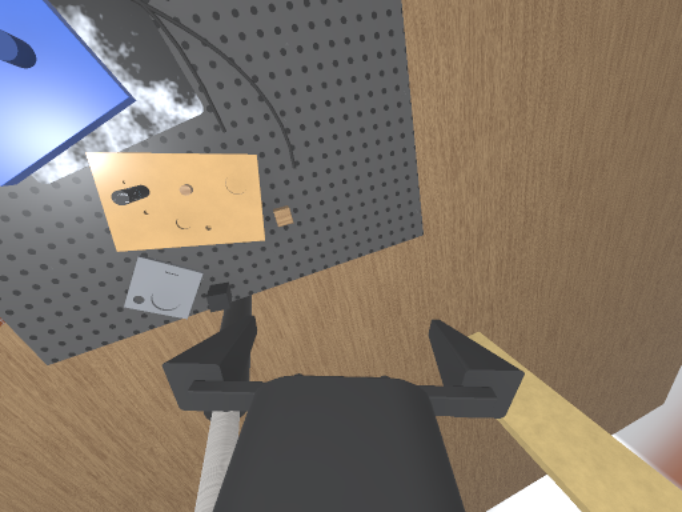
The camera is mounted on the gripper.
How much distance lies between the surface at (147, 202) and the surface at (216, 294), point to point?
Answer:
171 mm
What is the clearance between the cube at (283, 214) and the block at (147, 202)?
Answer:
18 mm
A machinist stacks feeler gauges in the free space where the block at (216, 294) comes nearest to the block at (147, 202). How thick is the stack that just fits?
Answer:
83 mm
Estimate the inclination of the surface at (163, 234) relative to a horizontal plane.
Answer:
0 deg
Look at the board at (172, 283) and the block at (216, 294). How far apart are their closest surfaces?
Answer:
17 mm
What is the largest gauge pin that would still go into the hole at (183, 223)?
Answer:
21 mm
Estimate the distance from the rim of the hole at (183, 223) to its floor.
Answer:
7 mm
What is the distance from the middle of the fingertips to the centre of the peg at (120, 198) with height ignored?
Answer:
203 mm
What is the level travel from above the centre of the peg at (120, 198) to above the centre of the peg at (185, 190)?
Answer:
58 mm
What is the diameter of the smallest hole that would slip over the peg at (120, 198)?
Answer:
18 mm
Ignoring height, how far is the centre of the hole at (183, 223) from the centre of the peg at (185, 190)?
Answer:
52 mm
